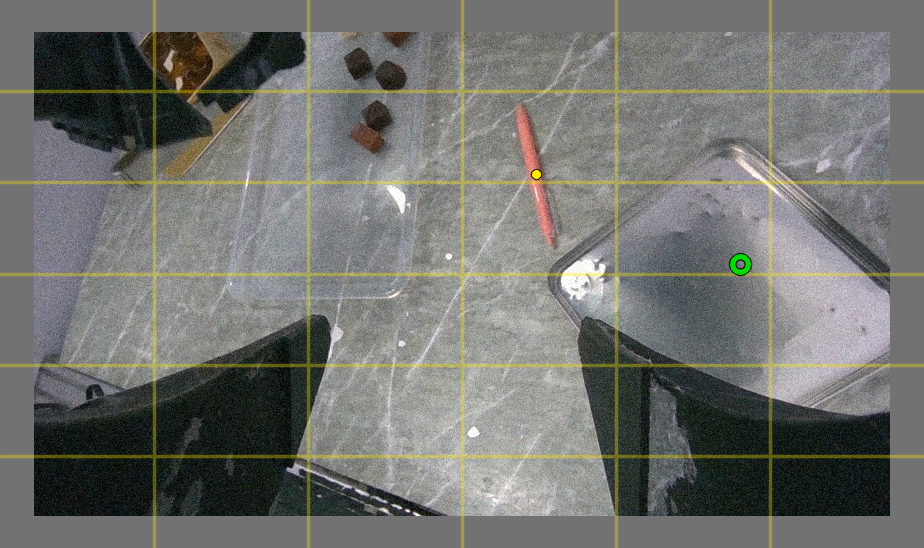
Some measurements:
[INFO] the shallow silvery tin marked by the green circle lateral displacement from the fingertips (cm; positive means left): -20.4
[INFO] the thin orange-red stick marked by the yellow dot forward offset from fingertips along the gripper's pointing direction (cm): 23.7
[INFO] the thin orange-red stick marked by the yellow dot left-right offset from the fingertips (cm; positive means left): -6.4
